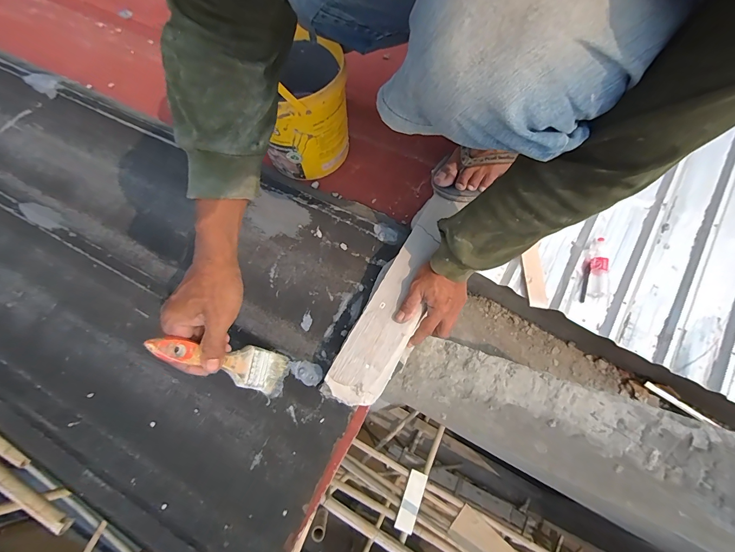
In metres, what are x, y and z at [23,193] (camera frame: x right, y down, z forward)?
(-0.666, -0.160, 0.676)

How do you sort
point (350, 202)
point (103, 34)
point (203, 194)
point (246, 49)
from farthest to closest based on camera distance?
point (103, 34), point (350, 202), point (203, 194), point (246, 49)

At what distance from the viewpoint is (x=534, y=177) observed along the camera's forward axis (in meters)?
0.350

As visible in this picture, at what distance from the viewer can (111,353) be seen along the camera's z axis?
562 millimetres

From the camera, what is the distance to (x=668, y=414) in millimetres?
1015

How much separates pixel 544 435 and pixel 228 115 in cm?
126.0

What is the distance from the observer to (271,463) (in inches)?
19.56

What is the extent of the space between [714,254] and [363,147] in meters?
2.026

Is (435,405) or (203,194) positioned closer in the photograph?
(203,194)

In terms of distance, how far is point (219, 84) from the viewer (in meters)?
0.317

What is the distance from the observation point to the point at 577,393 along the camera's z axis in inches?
45.08

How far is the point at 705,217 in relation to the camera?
5.811 ft

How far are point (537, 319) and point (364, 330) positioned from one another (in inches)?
69.70

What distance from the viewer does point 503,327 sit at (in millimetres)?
1979

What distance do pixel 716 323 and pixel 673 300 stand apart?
19.3 cm

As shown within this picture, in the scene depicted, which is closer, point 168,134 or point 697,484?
point 168,134

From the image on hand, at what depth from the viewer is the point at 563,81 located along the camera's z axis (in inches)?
8.52

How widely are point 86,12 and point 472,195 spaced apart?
3.523 feet

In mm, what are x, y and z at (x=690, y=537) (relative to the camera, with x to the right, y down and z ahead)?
(822, 664, 889)

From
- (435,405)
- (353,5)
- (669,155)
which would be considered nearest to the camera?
(669,155)

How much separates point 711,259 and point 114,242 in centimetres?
242.9

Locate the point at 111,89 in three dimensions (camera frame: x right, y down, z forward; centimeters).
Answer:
(-60.0, -43.7, 81.9)

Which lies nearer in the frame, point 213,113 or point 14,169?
point 213,113
